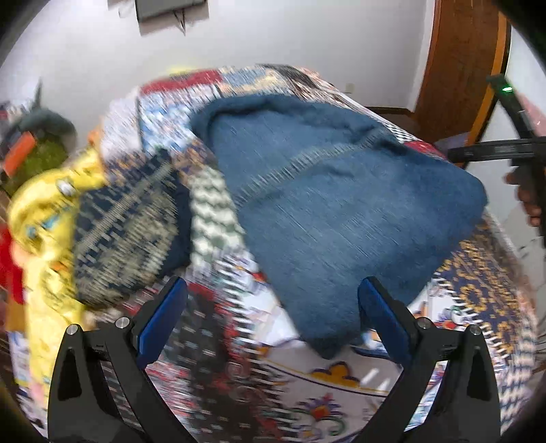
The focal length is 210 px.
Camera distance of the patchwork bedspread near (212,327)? approx. 0.172 m
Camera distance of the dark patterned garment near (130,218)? approx. 0.253 m
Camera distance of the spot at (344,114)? approx. 0.211 m
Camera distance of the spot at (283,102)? approx. 0.214 m
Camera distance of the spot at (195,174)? approx. 0.336 m
